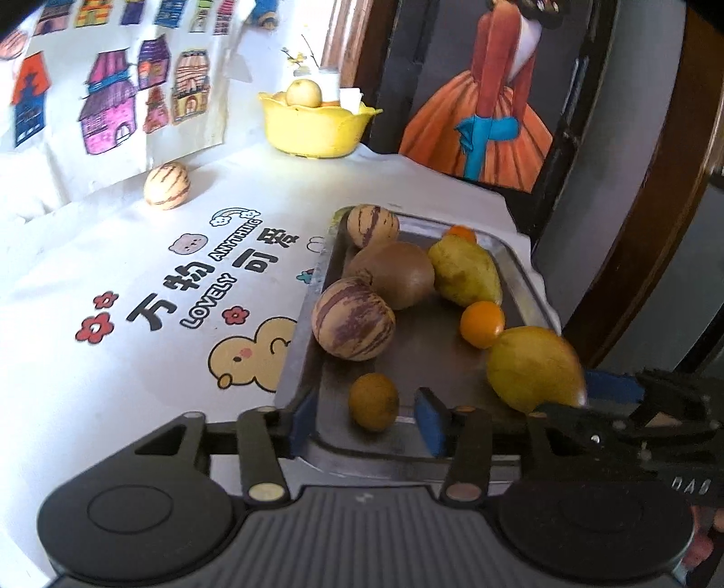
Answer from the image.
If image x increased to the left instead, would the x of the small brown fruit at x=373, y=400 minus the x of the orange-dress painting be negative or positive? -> positive
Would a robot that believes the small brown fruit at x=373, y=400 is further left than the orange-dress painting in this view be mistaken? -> no
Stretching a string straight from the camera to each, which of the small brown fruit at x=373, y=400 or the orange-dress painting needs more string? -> the orange-dress painting
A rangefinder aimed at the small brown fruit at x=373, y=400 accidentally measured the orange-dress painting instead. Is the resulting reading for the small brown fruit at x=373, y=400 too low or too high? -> too high
